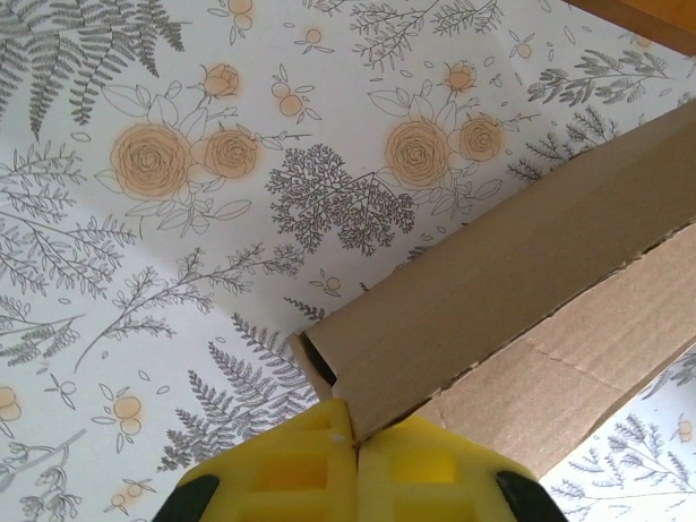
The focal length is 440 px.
[request] How far from the camera would you say point (327, 250) is? Use a full sentence.
[reply] Measured from the camera, point (327, 250) is 9.8 inches away.
[request] How far off is point (321, 227) from point (327, 250)? Use a full sentence.
[reply] The straight-line distance between point (327, 250) and point (321, 227) is 0.5 inches.
[request] Report the depth value at point (321, 227). Use a full sentence.
[reply] The distance from the camera to point (321, 227) comes out to 9.8 inches.
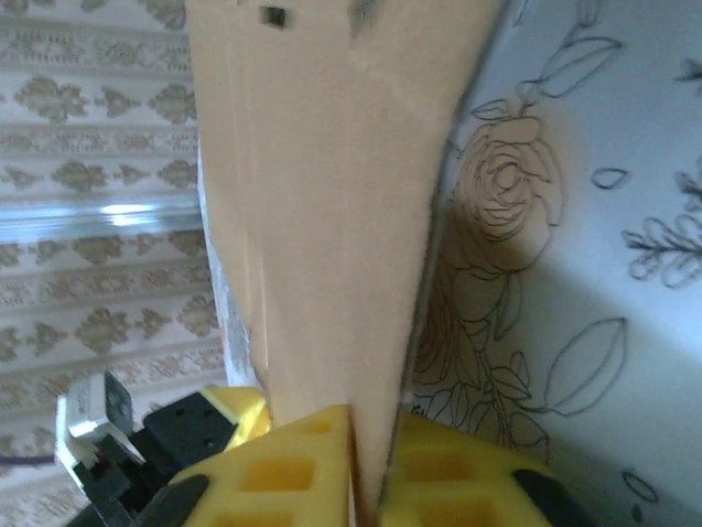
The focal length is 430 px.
[request] How far from the camera would you say point (452, 447) is? Use a full sentence.
[reply] Measured from the camera, point (452, 447) is 2.8 inches away.
[request] How far off is point (52, 143) from point (73, 356)? Use a full sentence.
[reply] The straight-line distance between point (73, 356) and point (52, 143) is 11.2 inches.
[request] Report the depth value at point (73, 356). Use a full sentence.
[reply] The distance from the camera to point (73, 356) comes out to 23.3 inches.
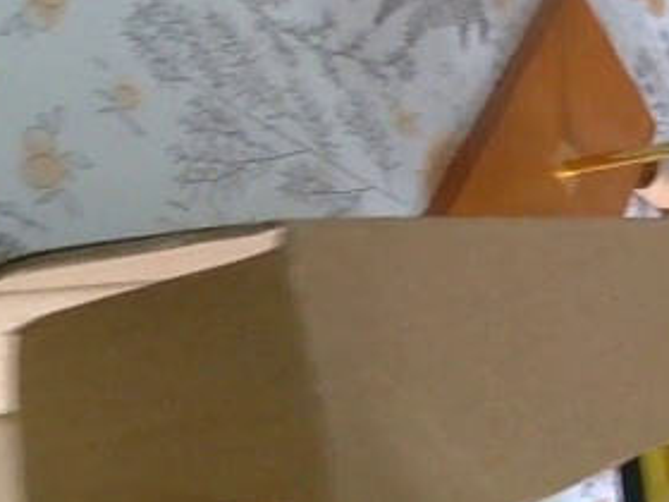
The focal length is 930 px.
[request] How far from the camera would you say point (565, 63) is? Use a full sentence.
[reply] Measured from the camera, point (565, 63) is 20.2 inches away.
[request] How far off is point (471, 400) from point (230, 496)? Use a full sentence.
[reply] The straight-line distance between point (230, 496) and point (471, 400) is 1.2 inches.
[request] Report the depth value at point (495, 127). Use a full sentence.
[reply] The distance from the camera to point (495, 127) comes out to 18.1 inches.
